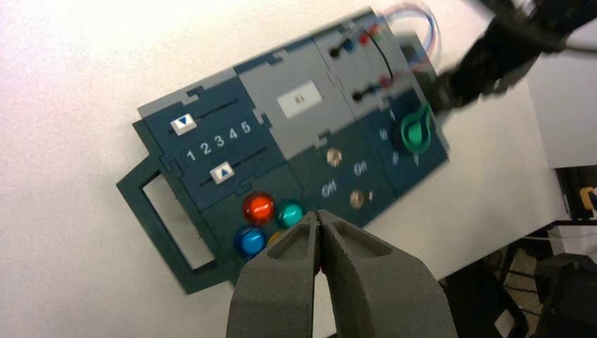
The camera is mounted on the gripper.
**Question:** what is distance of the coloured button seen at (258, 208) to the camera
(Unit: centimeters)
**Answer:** 29.1 cm

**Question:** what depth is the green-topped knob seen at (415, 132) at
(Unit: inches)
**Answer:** 14.3 in

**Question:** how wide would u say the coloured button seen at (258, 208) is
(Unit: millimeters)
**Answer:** 31 mm

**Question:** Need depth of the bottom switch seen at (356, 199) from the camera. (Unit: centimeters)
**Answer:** 34.2 cm

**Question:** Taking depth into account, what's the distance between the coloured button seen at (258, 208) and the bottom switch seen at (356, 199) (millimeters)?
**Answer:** 115 mm

